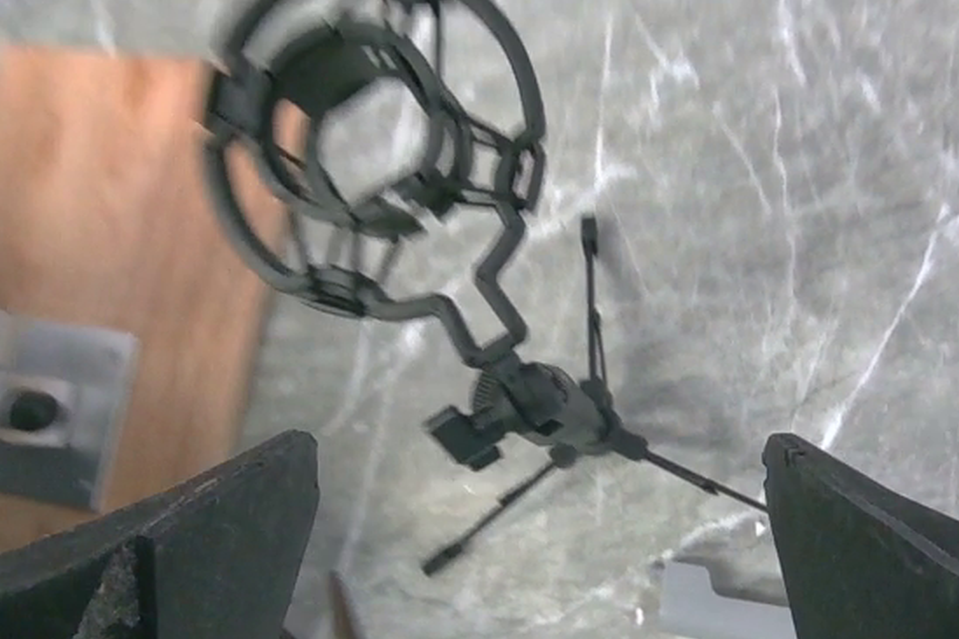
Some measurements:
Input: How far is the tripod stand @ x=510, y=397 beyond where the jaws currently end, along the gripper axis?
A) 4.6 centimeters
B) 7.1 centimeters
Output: A
